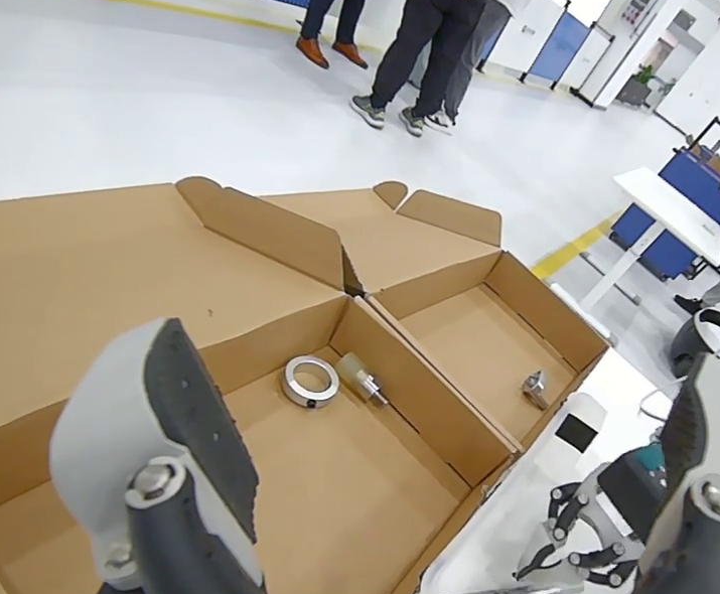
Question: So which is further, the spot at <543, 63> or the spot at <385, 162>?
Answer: the spot at <543, 63>

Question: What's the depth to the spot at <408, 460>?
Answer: 0.43 meters

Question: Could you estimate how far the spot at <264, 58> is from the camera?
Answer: 2.79 meters

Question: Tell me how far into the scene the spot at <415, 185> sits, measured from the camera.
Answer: 2.45 meters

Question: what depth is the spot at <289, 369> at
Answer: 0.43 meters

